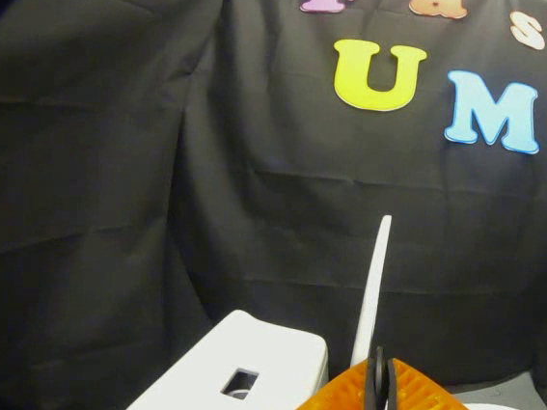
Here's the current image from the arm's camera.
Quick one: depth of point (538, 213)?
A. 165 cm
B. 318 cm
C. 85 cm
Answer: C
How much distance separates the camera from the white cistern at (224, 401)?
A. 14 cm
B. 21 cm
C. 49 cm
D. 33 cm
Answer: D
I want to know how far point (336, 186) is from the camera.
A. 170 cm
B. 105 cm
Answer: B
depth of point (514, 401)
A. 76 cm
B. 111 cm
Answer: A
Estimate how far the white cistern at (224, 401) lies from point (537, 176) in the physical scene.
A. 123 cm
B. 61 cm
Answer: A
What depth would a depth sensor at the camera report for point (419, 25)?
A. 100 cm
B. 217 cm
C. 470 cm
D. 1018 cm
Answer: A
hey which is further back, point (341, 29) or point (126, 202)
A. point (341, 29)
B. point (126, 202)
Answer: A
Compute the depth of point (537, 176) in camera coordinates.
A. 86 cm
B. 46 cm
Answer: A
